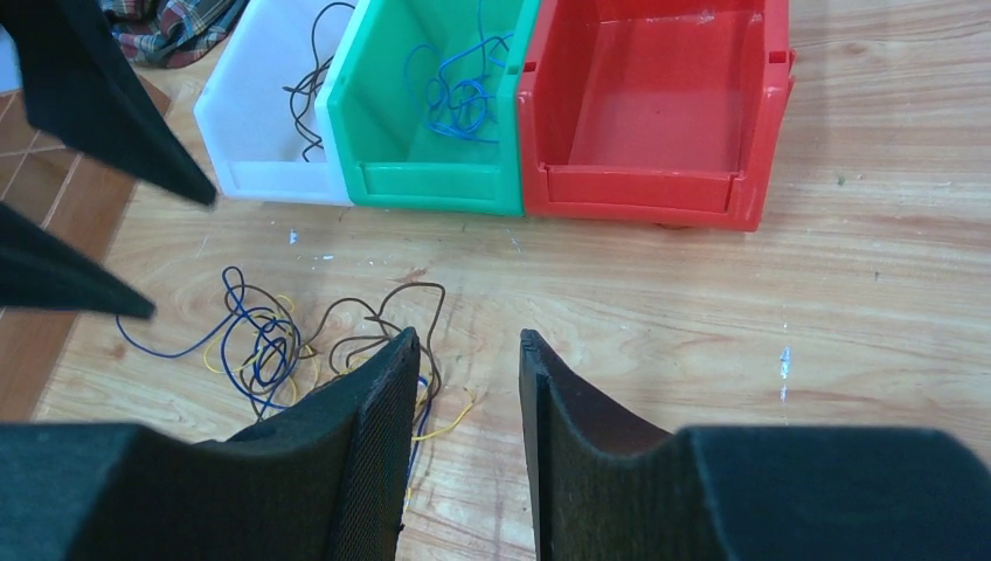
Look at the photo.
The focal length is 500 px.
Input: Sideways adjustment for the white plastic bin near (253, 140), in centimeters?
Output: left: 17.8
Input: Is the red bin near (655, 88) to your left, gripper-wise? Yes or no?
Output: no
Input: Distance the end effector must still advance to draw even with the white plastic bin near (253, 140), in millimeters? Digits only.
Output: 246
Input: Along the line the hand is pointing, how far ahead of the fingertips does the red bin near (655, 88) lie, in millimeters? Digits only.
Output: 218
